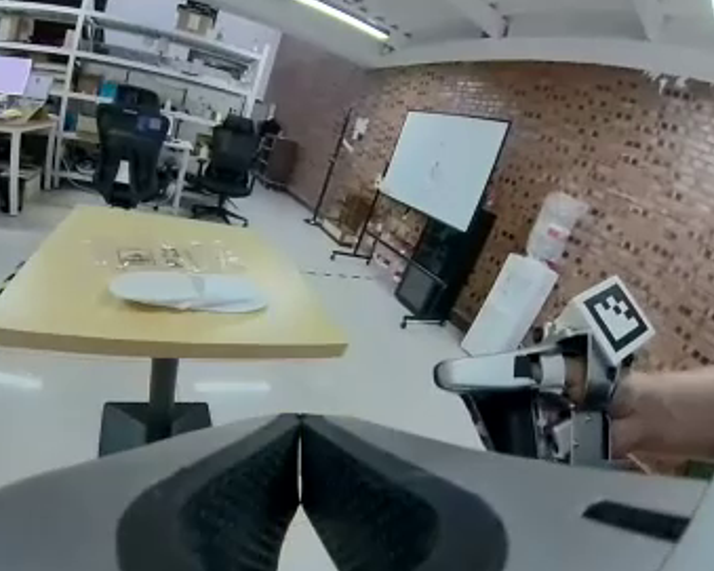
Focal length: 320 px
The distance from the camera to the spot at (163, 28) comes out to 215 centimeters.
From the lens, the spot at (55, 173) is about 221 centimeters away.
The camera sees the spot at (517, 184) at a depth of 254 centimeters.
The spot at (249, 373) appears at a camera distance of 142 centimeters.
